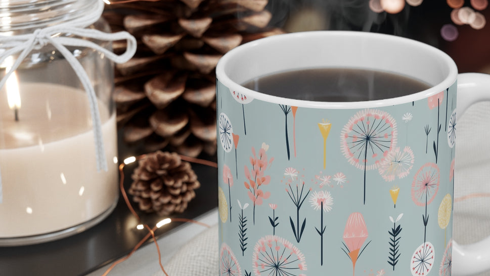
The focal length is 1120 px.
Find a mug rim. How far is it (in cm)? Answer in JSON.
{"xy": [328, 35], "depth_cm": 40.7}
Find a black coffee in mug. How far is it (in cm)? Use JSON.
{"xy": [336, 84], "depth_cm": 40.3}
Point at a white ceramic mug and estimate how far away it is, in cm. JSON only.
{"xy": [350, 208], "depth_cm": 36.0}
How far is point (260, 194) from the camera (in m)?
0.366
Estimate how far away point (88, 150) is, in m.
0.468
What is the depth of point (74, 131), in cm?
46.6
